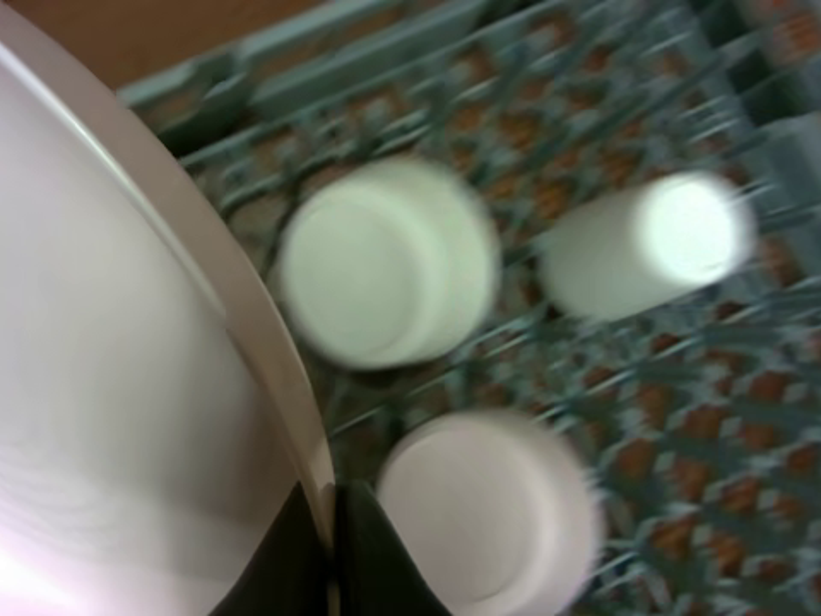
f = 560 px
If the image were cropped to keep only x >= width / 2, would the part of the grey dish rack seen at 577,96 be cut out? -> No.
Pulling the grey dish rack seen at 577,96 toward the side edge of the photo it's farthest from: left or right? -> Left.
